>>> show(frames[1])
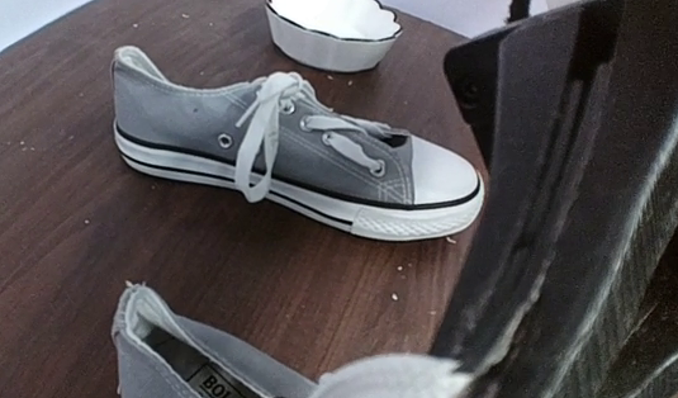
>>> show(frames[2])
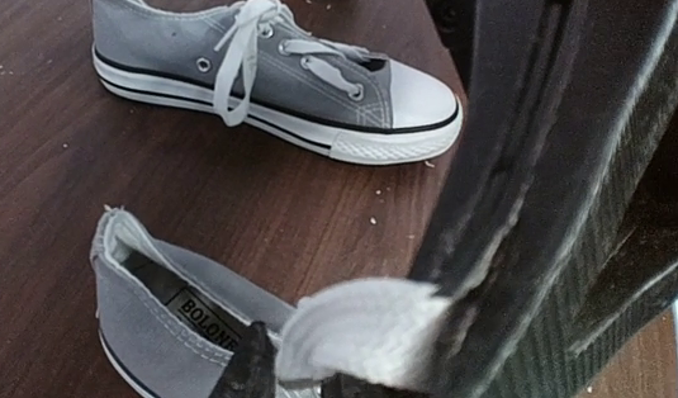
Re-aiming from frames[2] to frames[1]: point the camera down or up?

Up

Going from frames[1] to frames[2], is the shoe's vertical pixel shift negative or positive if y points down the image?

Negative

